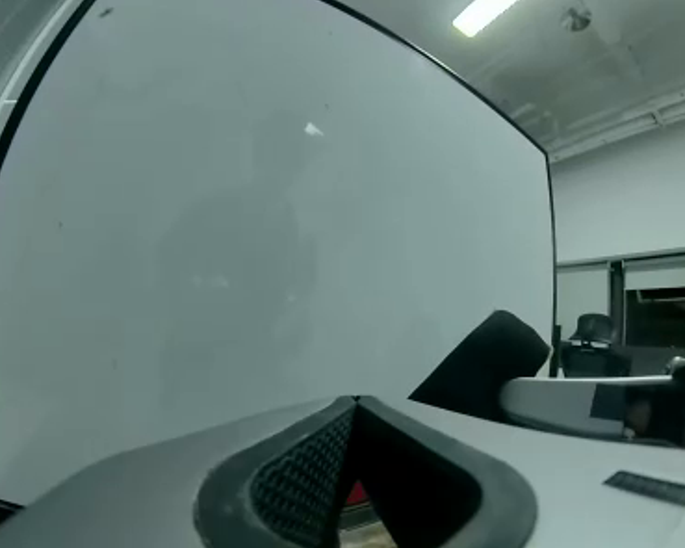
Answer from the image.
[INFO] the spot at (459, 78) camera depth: 503 mm
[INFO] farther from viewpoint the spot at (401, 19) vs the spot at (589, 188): The spot at (589, 188)
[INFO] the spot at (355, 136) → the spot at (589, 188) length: 2808 mm
